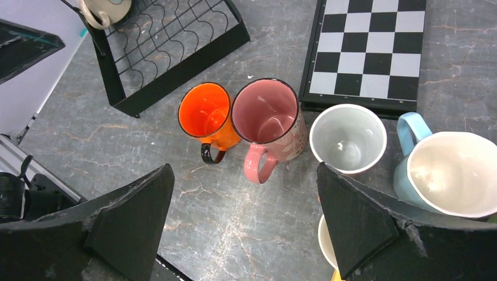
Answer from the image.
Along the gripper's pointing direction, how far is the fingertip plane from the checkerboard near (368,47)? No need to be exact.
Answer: Around 10 in.
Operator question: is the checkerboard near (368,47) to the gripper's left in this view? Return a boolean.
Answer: False
